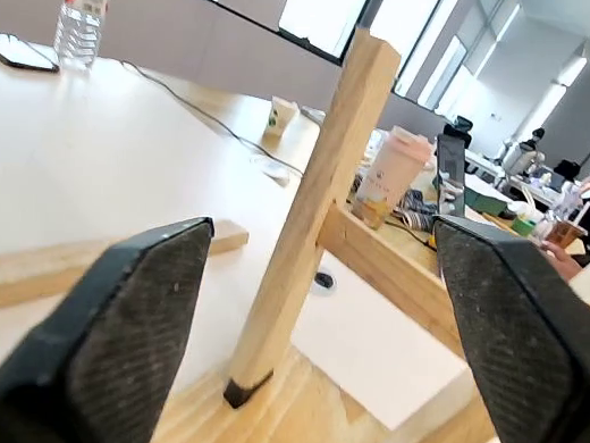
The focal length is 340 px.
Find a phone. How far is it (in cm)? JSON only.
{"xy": [14, 47], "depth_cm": 59.1}
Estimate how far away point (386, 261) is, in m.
0.183
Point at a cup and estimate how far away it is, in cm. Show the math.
Location: (394, 176)
Edge pixels: (371, 165), (407, 188)
Size in the image = √((407 - 371)² + (188 - 165)²) = 43 px
Real size ≈ 7.3 cm
Depth = focal length × real size / size in the image = 340 × 7.3 / 43 = 57.7 cm
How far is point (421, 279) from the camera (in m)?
0.176
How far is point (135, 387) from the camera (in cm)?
6.5
